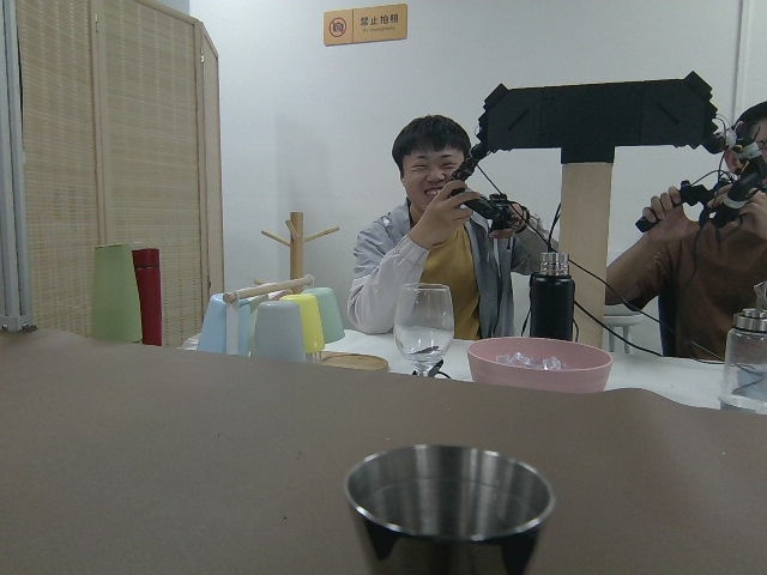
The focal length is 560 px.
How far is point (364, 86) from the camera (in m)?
2.579
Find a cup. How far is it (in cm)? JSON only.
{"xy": [446, 509], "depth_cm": 14.6}
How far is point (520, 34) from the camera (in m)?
2.361
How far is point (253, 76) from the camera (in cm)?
273.4
